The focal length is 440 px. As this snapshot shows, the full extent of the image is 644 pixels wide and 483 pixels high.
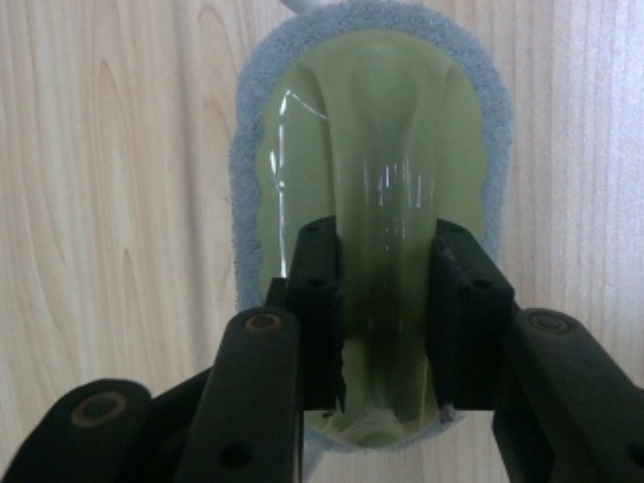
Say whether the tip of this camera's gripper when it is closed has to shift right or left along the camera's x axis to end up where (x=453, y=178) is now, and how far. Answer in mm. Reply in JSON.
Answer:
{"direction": "right", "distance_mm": 19}

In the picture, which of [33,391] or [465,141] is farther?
[33,391]

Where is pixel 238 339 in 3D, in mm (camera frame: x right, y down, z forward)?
(-13, 15, 70)

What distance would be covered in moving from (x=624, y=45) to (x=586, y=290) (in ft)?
0.30

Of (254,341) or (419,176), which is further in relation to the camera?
(419,176)

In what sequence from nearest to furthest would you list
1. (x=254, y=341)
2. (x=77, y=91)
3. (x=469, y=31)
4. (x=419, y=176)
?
(x=254, y=341)
(x=419, y=176)
(x=469, y=31)
(x=77, y=91)

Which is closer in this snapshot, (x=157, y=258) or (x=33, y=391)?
(x=157, y=258)

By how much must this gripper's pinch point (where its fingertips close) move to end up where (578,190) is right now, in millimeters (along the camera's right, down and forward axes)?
(84, -27, 49)

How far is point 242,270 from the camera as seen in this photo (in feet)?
0.47

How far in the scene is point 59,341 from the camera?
0.887ft

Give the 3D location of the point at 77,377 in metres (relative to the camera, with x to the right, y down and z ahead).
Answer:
(-0.148, 0.083, 0.270)

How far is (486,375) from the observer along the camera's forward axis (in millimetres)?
79

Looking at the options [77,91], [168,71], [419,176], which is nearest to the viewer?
[419,176]

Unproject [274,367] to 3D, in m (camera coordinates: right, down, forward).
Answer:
(-0.007, 0.018, 0.063)

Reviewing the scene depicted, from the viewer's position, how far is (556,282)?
170 mm

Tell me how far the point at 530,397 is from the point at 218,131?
0.18 metres

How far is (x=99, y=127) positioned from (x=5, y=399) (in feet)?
0.65

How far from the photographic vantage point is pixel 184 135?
218 mm

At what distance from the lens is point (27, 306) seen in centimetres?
27.6

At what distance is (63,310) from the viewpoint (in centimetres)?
26.6

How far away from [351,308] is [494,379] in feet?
0.10

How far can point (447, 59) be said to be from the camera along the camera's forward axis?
0.10 metres

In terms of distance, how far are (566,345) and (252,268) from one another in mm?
93

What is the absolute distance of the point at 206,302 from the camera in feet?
0.75

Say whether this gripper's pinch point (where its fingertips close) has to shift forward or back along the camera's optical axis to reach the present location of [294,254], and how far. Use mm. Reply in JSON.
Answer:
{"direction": "back", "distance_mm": 24}

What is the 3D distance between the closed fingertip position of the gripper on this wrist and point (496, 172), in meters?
0.05
